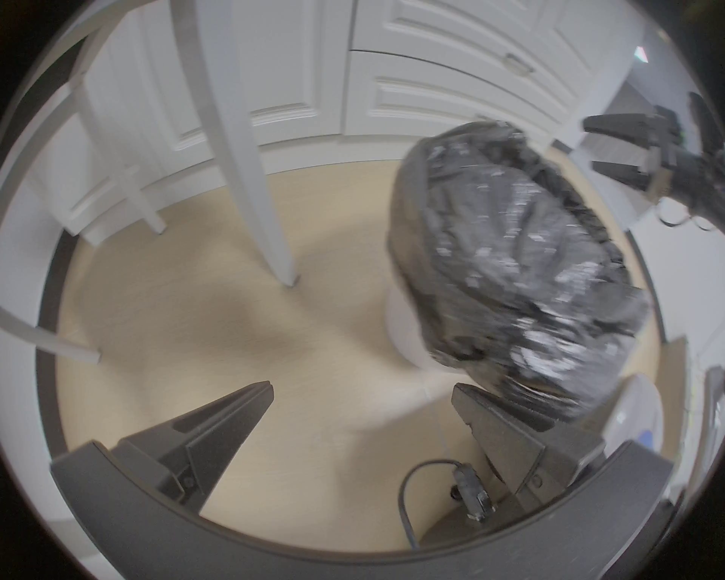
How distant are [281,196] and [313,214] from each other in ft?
0.308

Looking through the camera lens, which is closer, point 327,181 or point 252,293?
point 252,293

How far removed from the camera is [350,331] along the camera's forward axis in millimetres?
296

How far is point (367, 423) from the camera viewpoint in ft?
0.812

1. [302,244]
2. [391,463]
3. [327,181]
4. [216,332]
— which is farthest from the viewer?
[327,181]

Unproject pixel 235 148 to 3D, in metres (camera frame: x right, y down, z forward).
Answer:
(-0.086, -0.097, 0.100)

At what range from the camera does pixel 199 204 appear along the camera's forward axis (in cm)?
35.7

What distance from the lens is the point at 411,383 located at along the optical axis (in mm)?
276

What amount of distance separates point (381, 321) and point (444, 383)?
0.144 metres

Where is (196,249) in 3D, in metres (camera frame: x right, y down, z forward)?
(-0.331, -0.083, 0.315)

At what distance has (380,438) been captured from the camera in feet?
0.791

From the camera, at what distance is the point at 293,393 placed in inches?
9.91

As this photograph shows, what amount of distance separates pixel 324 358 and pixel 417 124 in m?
0.542

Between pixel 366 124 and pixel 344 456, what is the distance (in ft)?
2.015

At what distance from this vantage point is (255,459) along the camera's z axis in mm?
205

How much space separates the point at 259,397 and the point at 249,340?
0.752 ft

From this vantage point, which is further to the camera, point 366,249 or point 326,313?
point 366,249

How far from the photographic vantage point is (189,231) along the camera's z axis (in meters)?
0.328

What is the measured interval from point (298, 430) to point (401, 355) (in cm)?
18.9

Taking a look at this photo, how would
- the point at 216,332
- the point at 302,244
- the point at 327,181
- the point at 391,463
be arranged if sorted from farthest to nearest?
1. the point at 327,181
2. the point at 302,244
3. the point at 216,332
4. the point at 391,463

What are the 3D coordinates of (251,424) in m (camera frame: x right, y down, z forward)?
(-0.050, 0.060, 0.070)

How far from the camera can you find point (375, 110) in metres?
0.323

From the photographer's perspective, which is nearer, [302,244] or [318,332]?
[318,332]
